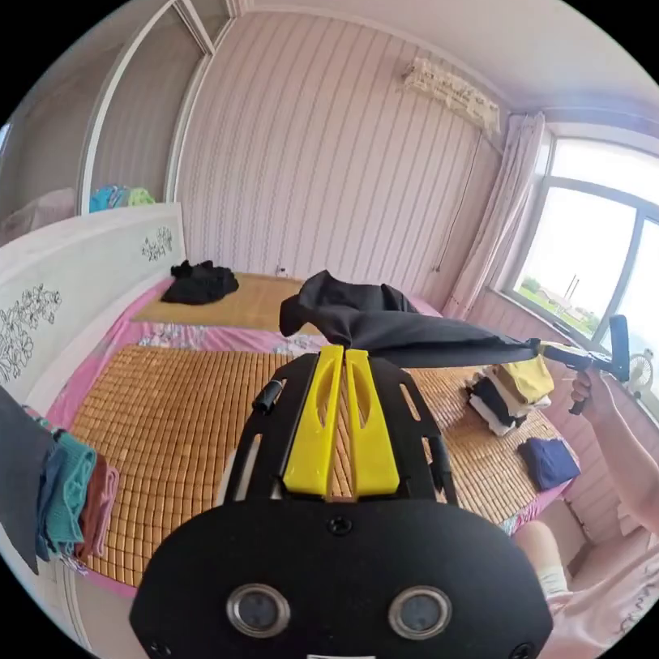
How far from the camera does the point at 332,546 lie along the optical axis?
3.8 centimetres

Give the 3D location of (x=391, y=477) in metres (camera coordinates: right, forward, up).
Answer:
(0.018, 0.058, -0.044)

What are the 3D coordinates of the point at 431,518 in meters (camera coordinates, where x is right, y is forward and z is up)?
(0.025, 0.041, -0.047)

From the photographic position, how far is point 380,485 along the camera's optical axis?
0.056m

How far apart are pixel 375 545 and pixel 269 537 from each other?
0.026 meters

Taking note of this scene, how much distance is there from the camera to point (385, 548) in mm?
36

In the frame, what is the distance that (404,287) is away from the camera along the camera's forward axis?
2223 millimetres

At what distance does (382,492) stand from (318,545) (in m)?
0.025

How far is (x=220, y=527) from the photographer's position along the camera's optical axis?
41 mm

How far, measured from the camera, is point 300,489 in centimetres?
5.6

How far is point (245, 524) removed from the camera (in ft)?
0.139

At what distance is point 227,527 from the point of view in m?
0.041

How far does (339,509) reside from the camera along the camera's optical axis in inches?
1.83

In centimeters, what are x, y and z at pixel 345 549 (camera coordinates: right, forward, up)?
(0.3, 3.7, -5.0)
